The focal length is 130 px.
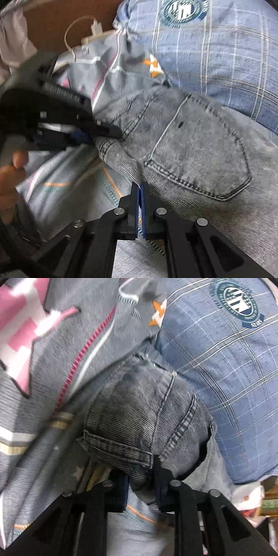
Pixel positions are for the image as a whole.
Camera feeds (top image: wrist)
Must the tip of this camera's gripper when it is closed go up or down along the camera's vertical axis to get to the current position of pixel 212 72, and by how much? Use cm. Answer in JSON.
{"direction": "up", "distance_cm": 21.3}

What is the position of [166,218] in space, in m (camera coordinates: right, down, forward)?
(0.017, 0.047, 0.067)

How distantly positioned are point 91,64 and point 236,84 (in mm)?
346

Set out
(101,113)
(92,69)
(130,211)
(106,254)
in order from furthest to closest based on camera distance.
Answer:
(92,69), (101,113), (130,211), (106,254)

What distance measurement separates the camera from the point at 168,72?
345 mm

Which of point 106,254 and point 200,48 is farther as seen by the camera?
point 200,48

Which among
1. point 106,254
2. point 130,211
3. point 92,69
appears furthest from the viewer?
point 92,69

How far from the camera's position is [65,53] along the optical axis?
32.0cm

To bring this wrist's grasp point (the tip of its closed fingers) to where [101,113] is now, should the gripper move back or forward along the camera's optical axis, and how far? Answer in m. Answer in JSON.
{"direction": "forward", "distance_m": 0.094}

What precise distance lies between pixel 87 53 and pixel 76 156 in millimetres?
289

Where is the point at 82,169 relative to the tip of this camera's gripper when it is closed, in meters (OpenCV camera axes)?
(-0.078, -0.005, 0.040)

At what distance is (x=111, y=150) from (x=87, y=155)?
4.7 centimetres

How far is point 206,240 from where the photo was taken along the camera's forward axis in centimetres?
4.7

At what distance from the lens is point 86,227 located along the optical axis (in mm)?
60

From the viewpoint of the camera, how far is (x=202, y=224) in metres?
0.059

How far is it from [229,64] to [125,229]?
34.8 cm

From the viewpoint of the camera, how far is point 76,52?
303 millimetres

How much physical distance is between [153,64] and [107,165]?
0.329m

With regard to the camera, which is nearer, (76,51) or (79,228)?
(79,228)

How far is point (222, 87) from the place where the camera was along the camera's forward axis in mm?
253

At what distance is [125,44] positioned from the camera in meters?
0.326

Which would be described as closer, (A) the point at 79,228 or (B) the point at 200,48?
(A) the point at 79,228

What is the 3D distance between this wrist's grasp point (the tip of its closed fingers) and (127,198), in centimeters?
3.4

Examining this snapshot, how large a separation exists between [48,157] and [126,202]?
0.175 metres

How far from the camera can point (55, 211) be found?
5.04 inches

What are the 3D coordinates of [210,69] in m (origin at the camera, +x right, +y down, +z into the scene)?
(0.174, -0.173, 0.254)

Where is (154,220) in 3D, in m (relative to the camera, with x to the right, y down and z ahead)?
(0.010, 0.050, 0.069)
